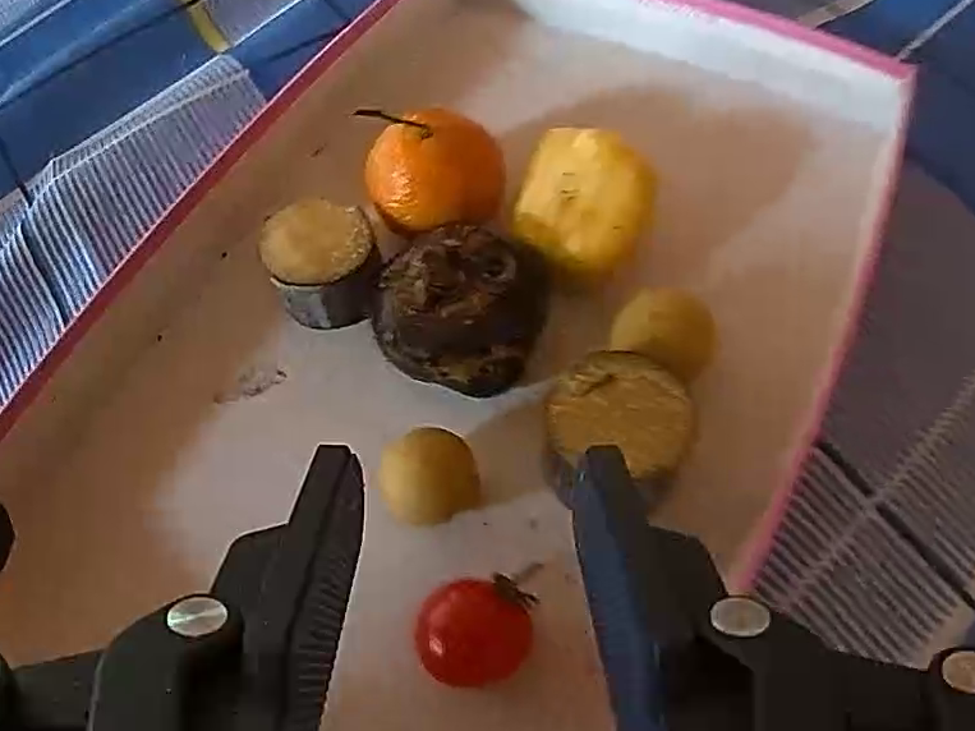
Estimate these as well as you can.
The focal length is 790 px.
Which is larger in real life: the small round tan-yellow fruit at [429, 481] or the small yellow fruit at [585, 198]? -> the small yellow fruit
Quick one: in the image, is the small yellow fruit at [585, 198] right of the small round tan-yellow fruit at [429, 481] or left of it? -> right
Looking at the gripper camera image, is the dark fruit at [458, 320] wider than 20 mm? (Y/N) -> Y
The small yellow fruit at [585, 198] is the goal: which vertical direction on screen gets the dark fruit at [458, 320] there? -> up
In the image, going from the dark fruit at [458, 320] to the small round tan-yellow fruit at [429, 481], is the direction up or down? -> down
